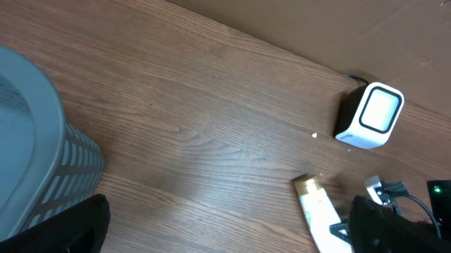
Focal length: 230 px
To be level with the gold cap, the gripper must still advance 0.279 m.
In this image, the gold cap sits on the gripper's right.
